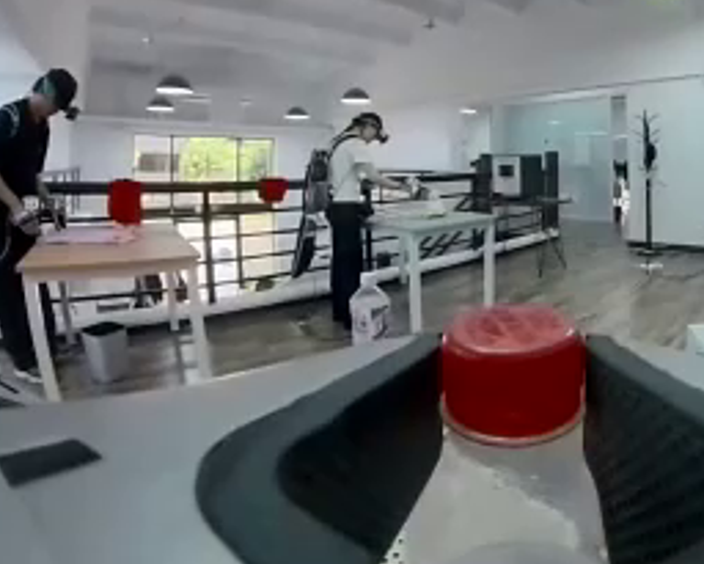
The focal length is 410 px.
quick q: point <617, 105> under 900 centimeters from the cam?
yes

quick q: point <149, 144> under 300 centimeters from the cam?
no

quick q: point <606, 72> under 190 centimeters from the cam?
no

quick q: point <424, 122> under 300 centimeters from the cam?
no

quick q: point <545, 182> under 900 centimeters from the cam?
yes

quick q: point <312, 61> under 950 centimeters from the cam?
yes

